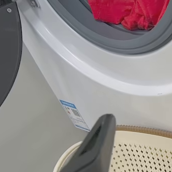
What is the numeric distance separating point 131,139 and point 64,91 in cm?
24.7

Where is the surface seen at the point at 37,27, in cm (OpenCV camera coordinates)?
(-10.3, -12.9, 61.7)

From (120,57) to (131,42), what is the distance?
59 millimetres

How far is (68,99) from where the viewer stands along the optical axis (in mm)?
737

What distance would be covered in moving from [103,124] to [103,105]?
1.702ft

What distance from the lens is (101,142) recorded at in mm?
91

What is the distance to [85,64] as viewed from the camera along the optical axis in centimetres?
59.0

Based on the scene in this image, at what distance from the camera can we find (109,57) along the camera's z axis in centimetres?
52.1

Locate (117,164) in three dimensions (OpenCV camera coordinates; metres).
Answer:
(0.075, 0.195, 0.618)

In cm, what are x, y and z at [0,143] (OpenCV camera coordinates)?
(-29.3, 20.5, 98.1)

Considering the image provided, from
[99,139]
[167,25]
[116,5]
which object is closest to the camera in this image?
[99,139]

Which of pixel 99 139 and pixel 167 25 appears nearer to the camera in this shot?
pixel 99 139

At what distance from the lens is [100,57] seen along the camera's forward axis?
0.543 m

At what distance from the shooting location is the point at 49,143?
0.875m

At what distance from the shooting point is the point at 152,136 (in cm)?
51.8

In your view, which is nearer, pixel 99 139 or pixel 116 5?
pixel 99 139

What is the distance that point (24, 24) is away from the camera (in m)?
0.641

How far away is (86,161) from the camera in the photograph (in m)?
0.084

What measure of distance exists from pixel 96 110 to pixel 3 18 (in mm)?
285

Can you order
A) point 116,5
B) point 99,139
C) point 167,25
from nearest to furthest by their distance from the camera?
point 99,139 → point 167,25 → point 116,5

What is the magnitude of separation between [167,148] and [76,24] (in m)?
0.319

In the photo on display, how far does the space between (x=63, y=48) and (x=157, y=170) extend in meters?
0.355
